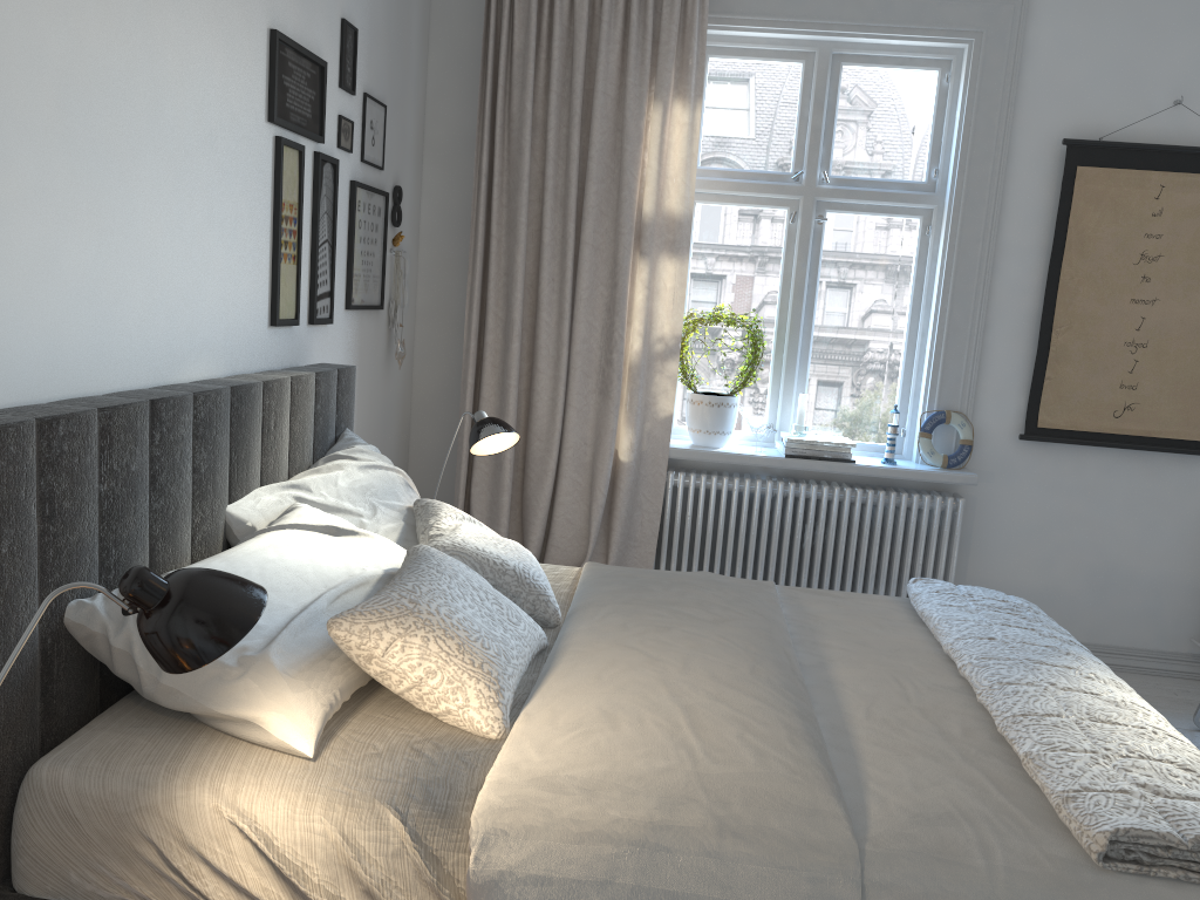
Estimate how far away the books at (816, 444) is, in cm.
411.6
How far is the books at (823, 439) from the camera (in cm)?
411.2
